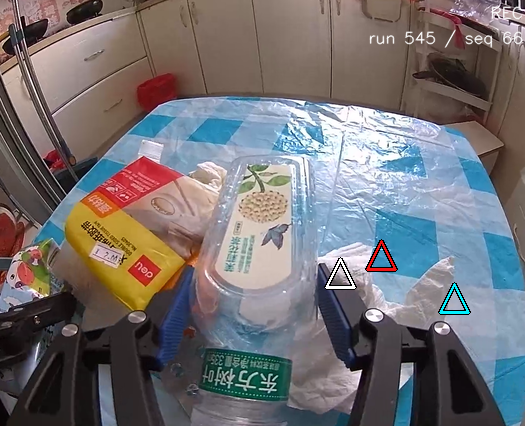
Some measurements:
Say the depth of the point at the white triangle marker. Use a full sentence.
The depth of the point at the white triangle marker is 11.4 centimetres.
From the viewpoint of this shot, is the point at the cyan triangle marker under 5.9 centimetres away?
no
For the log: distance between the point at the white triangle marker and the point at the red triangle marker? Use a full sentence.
The estimated distance from the point at the red triangle marker to the point at the white triangle marker is 5.9 centimetres.
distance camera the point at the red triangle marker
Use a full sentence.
From the lens, the point at the red triangle marker is about 15.4 centimetres away.
